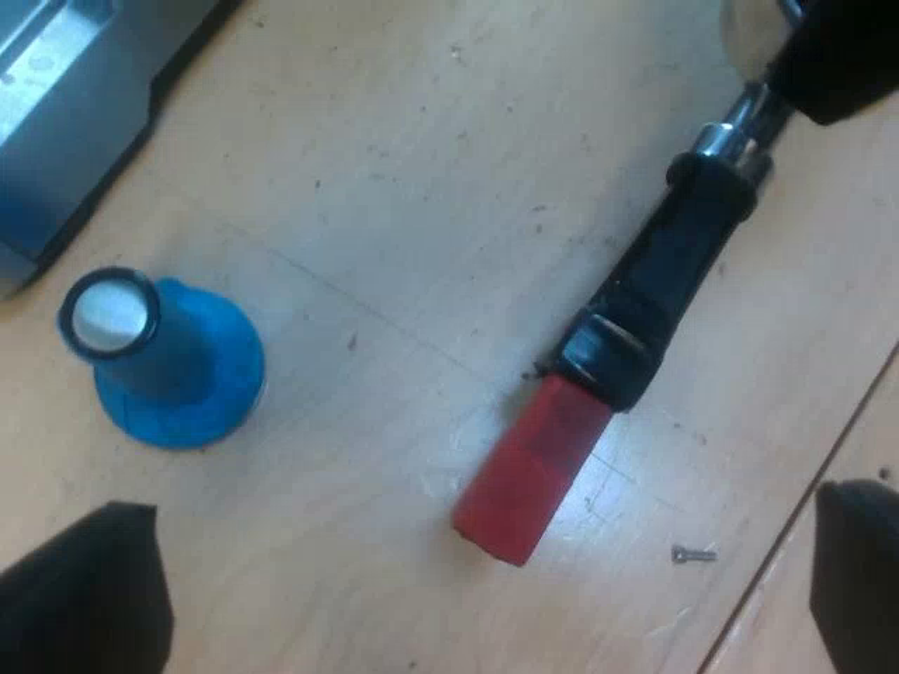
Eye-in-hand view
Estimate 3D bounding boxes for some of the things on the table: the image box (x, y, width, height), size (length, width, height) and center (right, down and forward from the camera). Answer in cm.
1. blue knob: [58, 267, 206, 182]; [4.8, 4.2, 6.8]; [-7.9, 0.6, 24.2] cm

